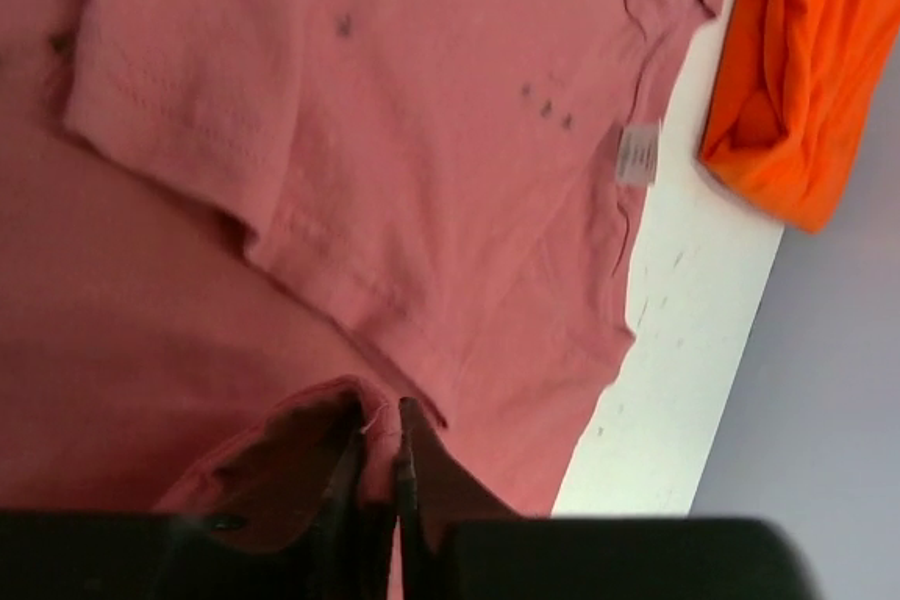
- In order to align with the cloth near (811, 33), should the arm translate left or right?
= right
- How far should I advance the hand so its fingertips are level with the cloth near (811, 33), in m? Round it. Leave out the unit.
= 0.24
